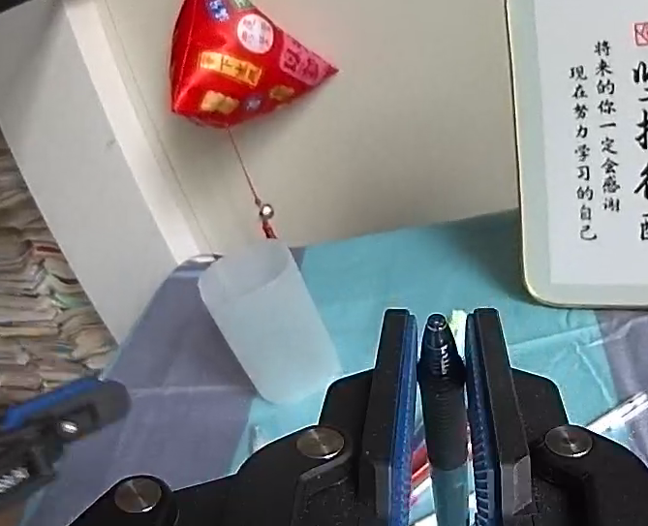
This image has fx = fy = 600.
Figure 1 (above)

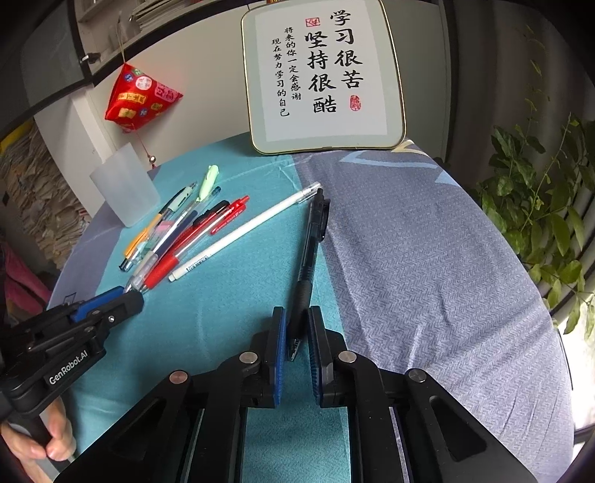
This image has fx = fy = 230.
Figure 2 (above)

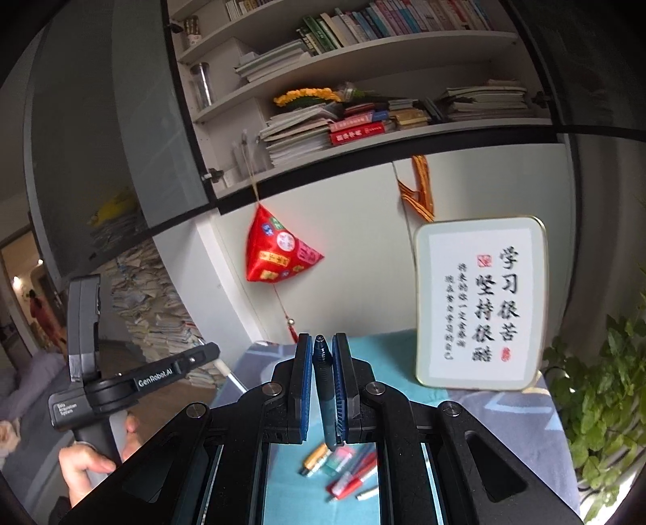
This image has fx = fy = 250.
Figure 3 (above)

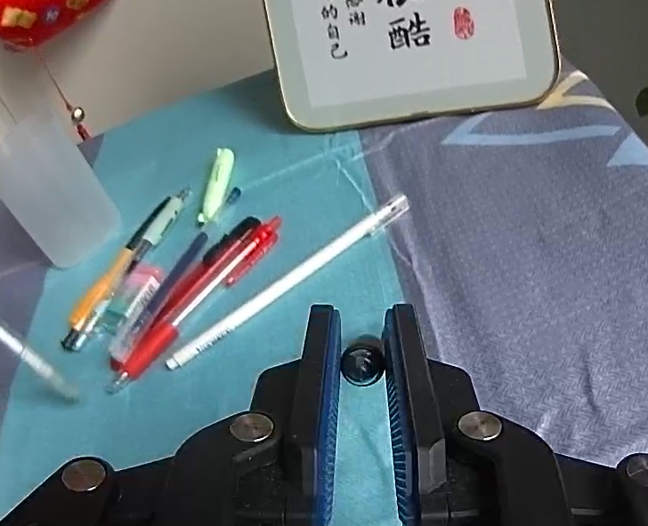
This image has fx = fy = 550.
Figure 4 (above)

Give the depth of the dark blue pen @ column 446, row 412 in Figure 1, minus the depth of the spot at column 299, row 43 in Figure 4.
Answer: -24.2 centimetres.
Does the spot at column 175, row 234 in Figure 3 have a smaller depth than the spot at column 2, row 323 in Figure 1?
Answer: Yes.
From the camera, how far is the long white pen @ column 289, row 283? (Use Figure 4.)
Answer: 28.7 centimetres.
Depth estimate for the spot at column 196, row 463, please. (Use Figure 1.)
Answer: 40.5 centimetres.
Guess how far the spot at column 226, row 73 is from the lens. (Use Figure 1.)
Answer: 60.4 centimetres.
